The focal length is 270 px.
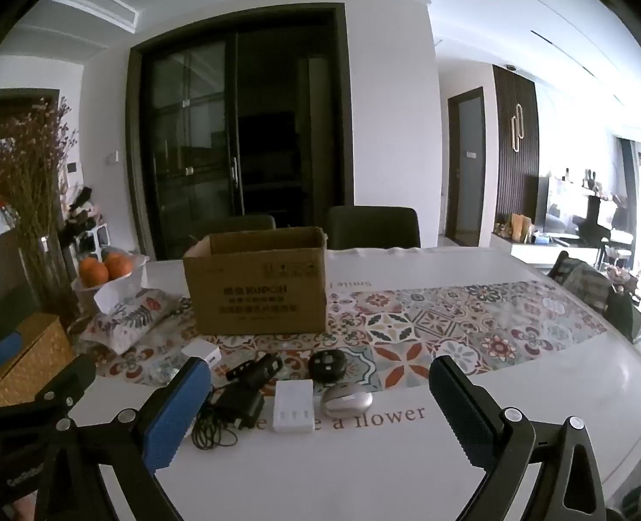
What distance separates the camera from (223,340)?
429 mm

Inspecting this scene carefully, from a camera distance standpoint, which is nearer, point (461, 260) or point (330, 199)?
point (461, 260)

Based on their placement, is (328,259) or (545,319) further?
(328,259)

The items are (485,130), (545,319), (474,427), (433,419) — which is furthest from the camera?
(485,130)

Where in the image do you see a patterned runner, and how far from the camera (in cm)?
(444, 326), 44.3 cm

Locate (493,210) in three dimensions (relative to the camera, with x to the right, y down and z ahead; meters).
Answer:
(1.908, -0.587, 2.462)

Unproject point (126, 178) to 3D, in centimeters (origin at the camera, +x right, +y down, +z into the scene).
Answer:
(-140.6, -63.2, 149.5)

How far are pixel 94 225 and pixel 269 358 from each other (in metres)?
1.979

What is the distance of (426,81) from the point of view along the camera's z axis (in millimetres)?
1359

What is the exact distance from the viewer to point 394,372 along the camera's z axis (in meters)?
0.346

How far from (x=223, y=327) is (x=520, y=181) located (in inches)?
126.33

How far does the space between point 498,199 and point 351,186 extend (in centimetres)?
192.3

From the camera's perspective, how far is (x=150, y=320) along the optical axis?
440mm

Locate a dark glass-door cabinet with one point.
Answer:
[237,136]

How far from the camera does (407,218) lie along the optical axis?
101.5 cm

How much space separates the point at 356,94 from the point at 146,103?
151.0 centimetres

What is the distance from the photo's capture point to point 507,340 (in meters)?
0.379

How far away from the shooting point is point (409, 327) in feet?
1.478

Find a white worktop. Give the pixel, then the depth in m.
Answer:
[336,481], 0.197 m

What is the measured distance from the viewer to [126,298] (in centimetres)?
43.1
